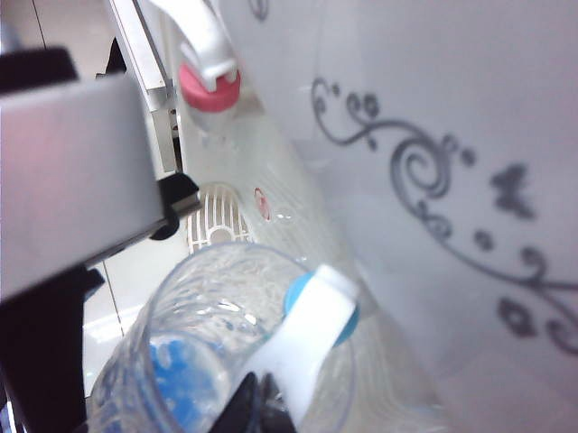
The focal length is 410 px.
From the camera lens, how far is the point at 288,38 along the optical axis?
96 millimetres

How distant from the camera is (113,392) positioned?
14.4 centimetres

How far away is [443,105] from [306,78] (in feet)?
0.134

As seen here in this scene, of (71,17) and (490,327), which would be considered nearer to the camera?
(490,327)

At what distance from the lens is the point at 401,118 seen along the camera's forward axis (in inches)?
2.74

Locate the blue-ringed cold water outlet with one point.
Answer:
[349,323]

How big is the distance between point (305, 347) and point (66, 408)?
0.218 ft

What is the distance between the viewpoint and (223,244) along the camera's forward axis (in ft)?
0.498

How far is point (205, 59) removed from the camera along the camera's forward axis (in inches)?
6.12

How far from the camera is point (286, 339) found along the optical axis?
0.106 m

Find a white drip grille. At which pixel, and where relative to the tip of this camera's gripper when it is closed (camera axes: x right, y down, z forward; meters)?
[215, 217], offset (-0.060, -0.035, 0.265)

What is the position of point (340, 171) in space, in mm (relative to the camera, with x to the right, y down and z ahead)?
(11, -10, 92)

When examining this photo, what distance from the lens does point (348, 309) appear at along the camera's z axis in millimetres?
113

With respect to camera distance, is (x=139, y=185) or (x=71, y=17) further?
(x=71, y=17)

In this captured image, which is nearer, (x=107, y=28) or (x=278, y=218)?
(x=278, y=218)

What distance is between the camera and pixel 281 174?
280 millimetres

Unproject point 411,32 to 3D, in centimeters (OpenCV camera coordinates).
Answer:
(1.8, -2.7, 6.2)

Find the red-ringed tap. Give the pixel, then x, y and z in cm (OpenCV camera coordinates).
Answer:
[207,94], at (-3.5, -4.9, 16.6)

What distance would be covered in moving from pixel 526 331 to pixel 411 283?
2.5 cm
